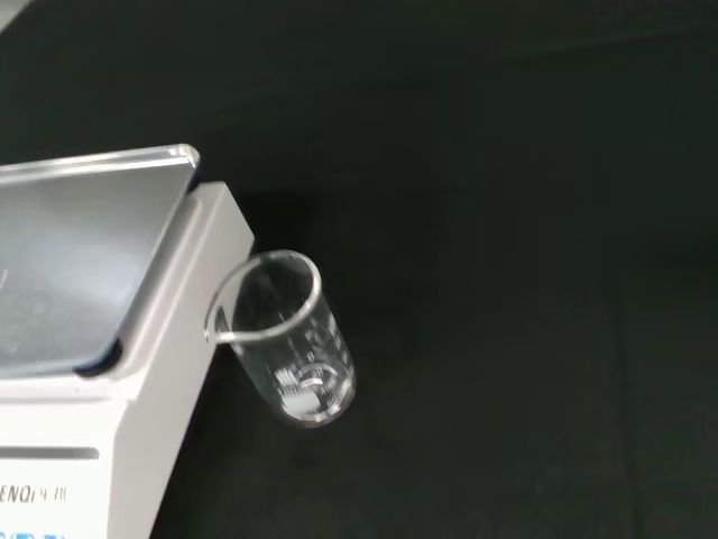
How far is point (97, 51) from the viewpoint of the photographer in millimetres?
745

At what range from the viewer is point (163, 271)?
364 mm

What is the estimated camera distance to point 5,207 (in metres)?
0.422

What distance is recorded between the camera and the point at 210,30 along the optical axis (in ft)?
2.325

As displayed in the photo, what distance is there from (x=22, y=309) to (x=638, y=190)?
34.5cm

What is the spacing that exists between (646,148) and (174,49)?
478 millimetres

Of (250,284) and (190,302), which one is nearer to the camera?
(250,284)

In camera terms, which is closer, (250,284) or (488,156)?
(250,284)

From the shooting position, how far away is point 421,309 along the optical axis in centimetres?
38.3

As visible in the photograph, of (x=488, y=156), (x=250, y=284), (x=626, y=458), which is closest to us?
(x=626, y=458)

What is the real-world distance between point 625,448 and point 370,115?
0.321 metres

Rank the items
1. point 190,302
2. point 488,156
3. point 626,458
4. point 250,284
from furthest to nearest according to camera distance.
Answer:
point 488,156 > point 190,302 > point 250,284 > point 626,458

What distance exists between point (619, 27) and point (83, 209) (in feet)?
1.335

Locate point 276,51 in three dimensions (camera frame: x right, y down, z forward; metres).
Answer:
(-0.080, -0.205, 0.642)

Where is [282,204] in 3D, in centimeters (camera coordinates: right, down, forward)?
(-5.6, -4.6, 47.9)

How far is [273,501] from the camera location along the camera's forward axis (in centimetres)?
32.5

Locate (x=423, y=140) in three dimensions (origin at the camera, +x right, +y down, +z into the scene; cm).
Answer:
(4.4, -9.3, 49.0)

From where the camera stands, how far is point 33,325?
34.1cm

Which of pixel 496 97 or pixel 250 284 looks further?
pixel 496 97

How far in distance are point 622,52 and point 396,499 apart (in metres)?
0.369

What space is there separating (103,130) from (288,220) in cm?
25.4

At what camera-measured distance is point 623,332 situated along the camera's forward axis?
34.1 centimetres

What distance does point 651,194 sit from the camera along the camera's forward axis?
0.400m
